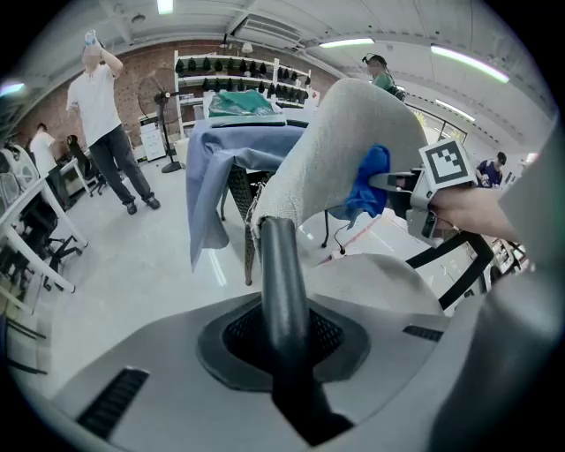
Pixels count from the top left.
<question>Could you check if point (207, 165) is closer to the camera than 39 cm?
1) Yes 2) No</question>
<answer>1</answer>
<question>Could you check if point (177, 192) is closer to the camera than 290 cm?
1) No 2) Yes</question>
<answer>2</answer>
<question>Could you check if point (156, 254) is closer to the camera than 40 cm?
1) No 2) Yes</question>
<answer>1</answer>
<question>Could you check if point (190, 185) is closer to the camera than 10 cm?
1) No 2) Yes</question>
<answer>1</answer>
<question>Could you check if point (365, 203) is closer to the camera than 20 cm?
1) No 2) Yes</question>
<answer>1</answer>
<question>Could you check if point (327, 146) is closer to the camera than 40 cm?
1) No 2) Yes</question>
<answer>2</answer>
